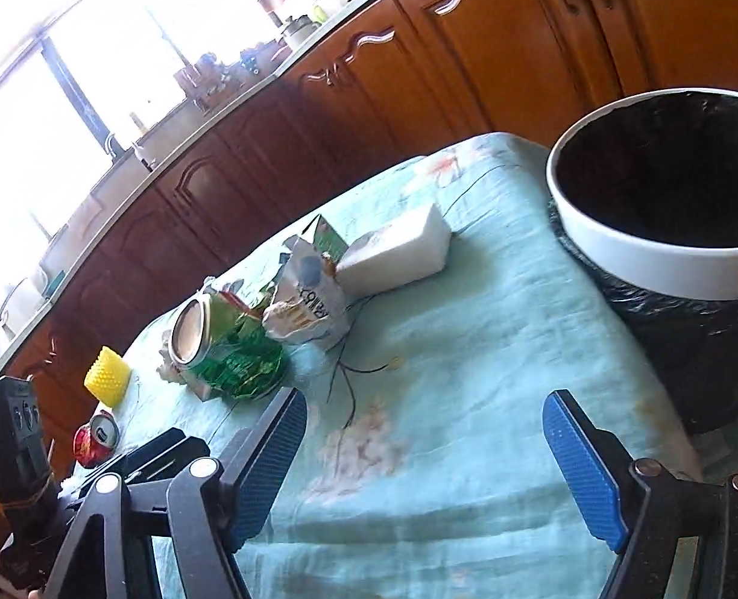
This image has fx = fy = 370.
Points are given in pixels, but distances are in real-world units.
Give an estimate of the distance between the spot at pixel 379,426 and the spot at pixel 432,457. -> 3.9 cm.
Give an estimate of the distance between the spot at pixel 669,403 and the spot at pixel 340,21. -> 118.5 cm.
Give an estimate of the distance between the spot at pixel 376,235 and the spot at pixel 178,297. -> 148.5 cm.
Please compare the spot at pixel 178,297 and the spot at pixel 432,457 and say which is nearer to the camera. -> The spot at pixel 432,457.
How far is the spot at pixel 376,235 from where the picture was taken? -> 26.7 cm.
From the camera's point of view, is the spot at pixel 340,21 more than 200 cm away? (Y/N) -> N.
The spot at pixel 379,426 is further than the spot at pixel 669,403 by how much? -> 6.7 cm.
Depth of the spot at pixel 245,559 from the viewer? -> 16.7 cm.
